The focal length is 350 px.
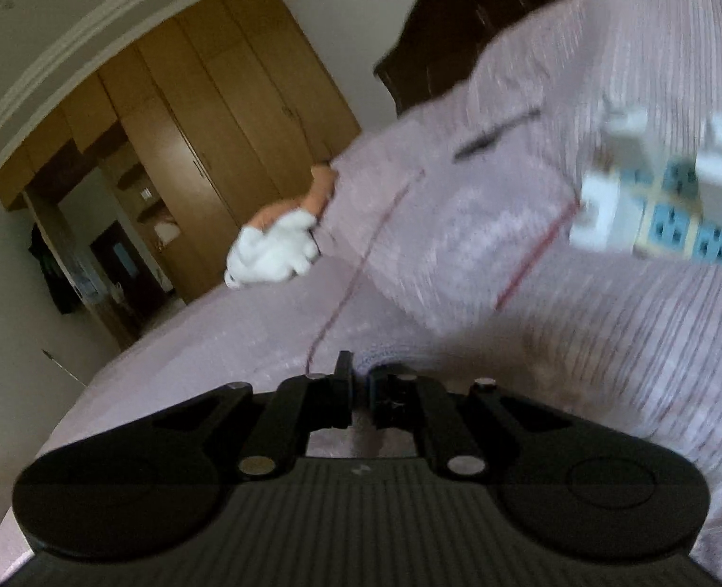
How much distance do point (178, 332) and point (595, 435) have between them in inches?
48.09

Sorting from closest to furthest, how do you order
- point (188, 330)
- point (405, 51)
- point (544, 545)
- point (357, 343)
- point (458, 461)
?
point (544, 545), point (458, 461), point (357, 343), point (188, 330), point (405, 51)

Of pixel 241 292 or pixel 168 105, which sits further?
pixel 168 105

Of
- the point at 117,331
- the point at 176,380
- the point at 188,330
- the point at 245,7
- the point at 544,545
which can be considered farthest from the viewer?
the point at 117,331

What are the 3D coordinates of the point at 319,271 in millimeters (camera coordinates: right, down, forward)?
(-91, -48, 780)

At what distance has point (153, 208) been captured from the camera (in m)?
2.643

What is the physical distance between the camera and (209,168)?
2401mm

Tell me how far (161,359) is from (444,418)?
3.328ft

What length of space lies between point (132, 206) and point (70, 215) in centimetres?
103.5

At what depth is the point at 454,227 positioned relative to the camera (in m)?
0.305

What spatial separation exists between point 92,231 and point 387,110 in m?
3.170

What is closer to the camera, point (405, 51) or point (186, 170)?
point (405, 51)

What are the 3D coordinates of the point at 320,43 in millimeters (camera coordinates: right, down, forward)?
(-300, -1836, 2158)

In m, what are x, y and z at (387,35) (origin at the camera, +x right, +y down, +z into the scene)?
(0.134, -1.290, 1.456)

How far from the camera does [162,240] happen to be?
8.657 ft

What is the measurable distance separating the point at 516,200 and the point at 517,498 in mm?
271

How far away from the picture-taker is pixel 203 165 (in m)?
2.384

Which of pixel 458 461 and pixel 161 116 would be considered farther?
pixel 161 116

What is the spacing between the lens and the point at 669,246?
0.573 feet

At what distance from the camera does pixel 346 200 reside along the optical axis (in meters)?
0.775

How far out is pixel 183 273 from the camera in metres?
2.751

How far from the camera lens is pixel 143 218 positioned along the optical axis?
2698mm

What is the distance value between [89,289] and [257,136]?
2.012m
